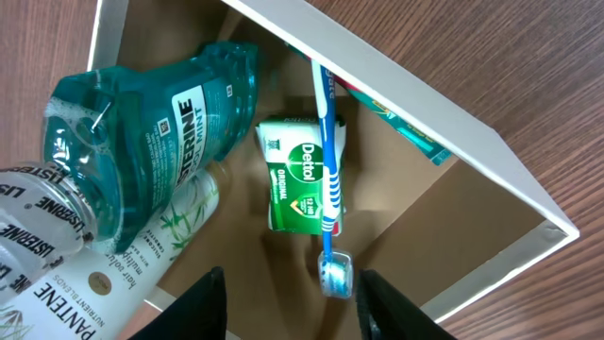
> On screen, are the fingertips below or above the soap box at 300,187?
below
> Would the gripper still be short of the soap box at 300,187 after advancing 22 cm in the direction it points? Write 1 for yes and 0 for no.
0
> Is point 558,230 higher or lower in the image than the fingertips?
higher
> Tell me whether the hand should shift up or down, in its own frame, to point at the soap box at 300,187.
down
